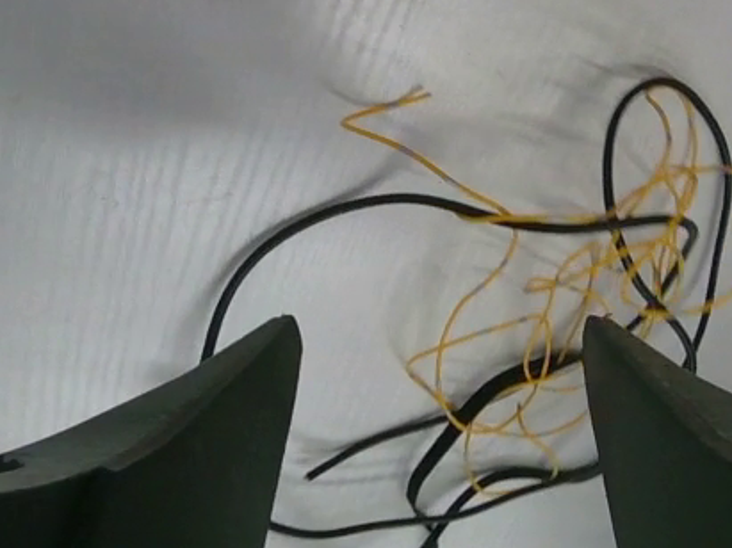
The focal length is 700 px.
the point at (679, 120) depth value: 22.6 cm
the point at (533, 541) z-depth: 33.7 cm
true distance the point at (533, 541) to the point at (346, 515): 10.8 cm
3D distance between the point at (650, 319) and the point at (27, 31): 23.3 cm
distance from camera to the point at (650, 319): 27.4 cm
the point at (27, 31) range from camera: 16.4 cm
